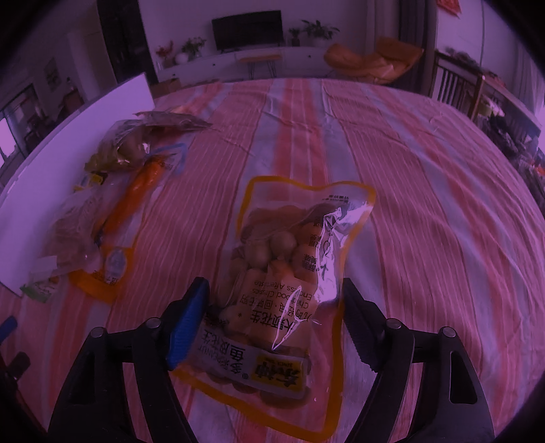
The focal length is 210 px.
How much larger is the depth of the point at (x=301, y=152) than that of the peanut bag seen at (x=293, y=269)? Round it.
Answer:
Roughly 11 centimetres.
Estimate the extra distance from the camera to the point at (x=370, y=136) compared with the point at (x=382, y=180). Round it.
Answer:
Roughly 5 centimetres.
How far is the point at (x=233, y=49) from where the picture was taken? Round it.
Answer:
Roughly 201 centimetres.
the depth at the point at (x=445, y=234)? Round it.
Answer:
Roughly 13 centimetres.
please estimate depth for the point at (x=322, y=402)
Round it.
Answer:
Roughly 8 centimetres.
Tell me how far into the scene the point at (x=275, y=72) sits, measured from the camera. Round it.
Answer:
Roughly 210 centimetres.
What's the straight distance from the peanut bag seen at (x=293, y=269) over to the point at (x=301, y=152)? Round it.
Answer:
Roughly 15 centimetres.
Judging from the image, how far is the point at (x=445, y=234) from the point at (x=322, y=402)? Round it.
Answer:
Roughly 16 centimetres.
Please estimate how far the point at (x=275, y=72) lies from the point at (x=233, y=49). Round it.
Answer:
Roughly 70 centimetres.
